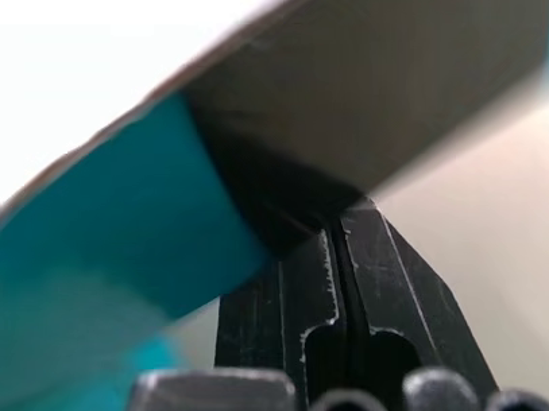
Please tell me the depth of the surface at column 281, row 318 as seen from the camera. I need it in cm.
6.4 cm

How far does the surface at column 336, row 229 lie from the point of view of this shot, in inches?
2.9 in

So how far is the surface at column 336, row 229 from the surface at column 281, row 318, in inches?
0.6 in

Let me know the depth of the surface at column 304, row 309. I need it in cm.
6.5 cm

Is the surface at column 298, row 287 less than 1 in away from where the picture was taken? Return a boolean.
False

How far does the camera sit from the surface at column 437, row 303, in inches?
2.7 in

